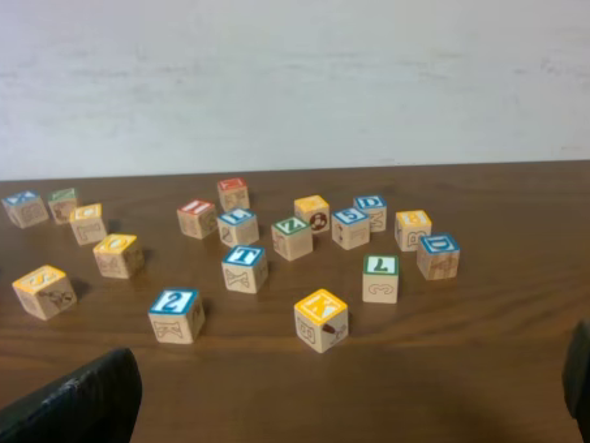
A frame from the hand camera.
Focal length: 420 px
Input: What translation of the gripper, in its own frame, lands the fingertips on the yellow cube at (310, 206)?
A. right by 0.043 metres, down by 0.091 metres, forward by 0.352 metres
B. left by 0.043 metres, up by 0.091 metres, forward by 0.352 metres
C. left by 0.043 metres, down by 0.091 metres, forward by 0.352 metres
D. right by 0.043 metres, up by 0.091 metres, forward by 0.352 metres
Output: C
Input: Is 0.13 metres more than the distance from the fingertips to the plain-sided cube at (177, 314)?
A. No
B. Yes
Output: A
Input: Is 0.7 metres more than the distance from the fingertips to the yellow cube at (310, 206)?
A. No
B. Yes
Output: B
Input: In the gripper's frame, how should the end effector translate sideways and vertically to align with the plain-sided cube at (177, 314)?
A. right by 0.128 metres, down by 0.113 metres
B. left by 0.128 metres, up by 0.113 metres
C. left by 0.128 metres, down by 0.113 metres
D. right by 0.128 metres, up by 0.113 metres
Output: C
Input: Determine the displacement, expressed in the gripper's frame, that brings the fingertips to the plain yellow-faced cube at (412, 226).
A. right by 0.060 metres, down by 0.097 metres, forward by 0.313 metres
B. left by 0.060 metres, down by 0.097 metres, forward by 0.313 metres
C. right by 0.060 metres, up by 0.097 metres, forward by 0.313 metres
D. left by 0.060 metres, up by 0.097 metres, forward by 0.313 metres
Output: A
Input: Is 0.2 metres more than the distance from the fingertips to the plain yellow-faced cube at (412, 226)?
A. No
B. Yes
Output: A
